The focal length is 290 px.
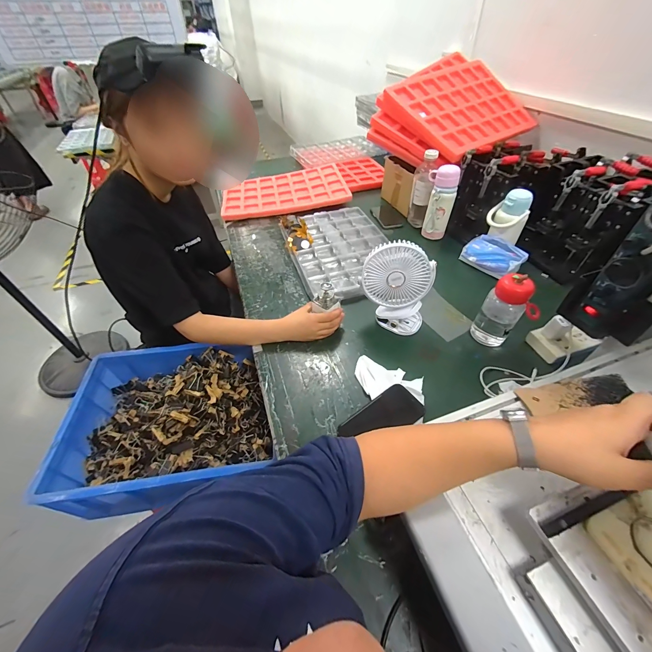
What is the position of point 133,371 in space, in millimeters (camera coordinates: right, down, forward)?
(-533, 126, 815)

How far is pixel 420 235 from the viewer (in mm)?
1028

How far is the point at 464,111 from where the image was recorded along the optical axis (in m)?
1.001

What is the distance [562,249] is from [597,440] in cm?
82.7

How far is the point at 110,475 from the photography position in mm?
659

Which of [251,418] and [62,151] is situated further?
[62,151]

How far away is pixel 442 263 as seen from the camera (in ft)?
3.064

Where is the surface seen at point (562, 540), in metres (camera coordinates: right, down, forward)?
(0.222, 0.202, 0.277)

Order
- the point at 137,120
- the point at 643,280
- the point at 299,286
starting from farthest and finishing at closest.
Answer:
the point at 299,286
the point at 137,120
the point at 643,280

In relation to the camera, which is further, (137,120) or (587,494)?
(137,120)

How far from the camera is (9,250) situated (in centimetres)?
121.9

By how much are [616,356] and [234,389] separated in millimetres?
755

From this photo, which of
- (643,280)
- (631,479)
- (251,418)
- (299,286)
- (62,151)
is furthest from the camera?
(62,151)

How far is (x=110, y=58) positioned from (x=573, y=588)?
96.8 cm

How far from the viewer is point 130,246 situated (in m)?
0.682

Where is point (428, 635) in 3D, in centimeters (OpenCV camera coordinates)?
(12.4, 37.2, 35.5)

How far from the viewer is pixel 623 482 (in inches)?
9.55

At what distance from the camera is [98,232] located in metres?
0.655

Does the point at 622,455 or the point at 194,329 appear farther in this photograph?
the point at 194,329

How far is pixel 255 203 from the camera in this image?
3.810 feet

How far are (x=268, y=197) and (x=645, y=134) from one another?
119.4cm

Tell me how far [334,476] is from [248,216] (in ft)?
3.445

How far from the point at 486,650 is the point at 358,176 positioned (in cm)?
146.7
